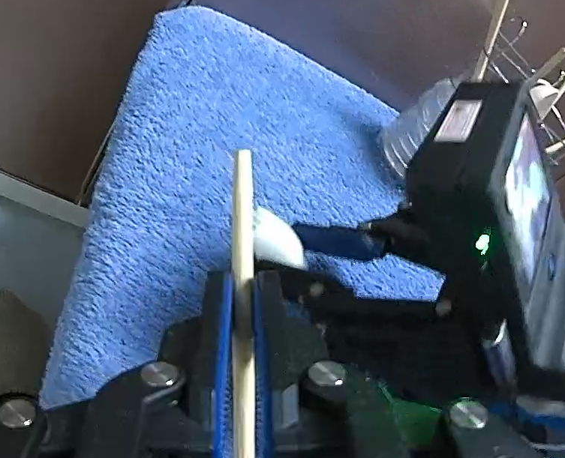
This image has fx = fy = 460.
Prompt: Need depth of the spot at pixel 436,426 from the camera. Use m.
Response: 0.075

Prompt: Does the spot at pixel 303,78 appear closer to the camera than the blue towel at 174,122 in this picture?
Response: No

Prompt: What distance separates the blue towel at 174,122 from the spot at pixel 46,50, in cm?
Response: 24.4

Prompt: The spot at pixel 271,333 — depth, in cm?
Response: 9.6

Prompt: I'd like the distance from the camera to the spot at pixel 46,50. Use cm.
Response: 40.4

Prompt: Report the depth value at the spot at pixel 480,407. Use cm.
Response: 7.3

